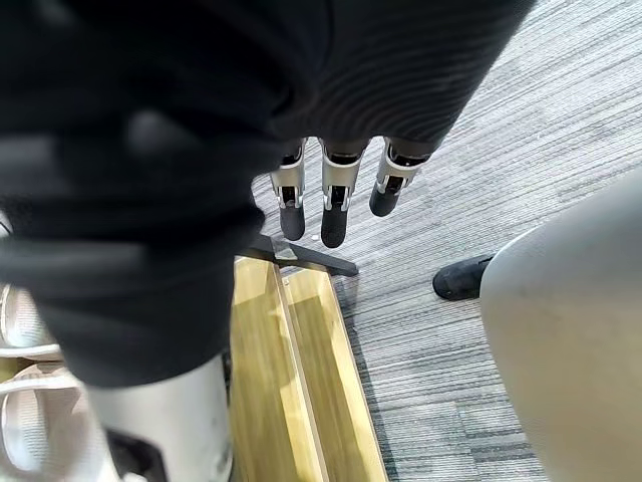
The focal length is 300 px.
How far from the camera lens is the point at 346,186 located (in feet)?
0.51

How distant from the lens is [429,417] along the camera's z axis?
0.53 m

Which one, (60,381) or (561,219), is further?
(60,381)

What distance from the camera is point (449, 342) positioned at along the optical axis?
52.3 cm

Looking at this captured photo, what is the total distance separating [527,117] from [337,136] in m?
0.59

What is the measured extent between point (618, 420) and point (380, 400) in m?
0.49

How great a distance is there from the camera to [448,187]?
0.55 meters

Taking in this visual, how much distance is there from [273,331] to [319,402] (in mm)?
202

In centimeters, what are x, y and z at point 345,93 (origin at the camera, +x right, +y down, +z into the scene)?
(0.7, -3.6, 6.7)

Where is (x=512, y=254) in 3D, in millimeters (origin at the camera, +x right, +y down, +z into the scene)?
(114, 0, 171)

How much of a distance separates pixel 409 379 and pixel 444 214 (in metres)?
0.31

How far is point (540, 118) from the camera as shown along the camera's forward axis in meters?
0.50

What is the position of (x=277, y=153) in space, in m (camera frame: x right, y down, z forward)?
(-0.007, -0.020, 0.061)

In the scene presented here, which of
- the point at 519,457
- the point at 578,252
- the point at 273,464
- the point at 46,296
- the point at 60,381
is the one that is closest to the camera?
the point at 46,296

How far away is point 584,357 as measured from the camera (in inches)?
5.18

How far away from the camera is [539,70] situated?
508mm

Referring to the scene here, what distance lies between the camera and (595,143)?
46.3cm

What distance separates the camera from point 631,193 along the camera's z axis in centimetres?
12.0

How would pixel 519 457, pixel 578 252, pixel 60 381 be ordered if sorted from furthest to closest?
pixel 519 457 → pixel 60 381 → pixel 578 252

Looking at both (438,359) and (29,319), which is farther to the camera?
(438,359)

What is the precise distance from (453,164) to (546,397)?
1.591ft

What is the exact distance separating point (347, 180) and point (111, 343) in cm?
12.5

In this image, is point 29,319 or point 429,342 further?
point 429,342
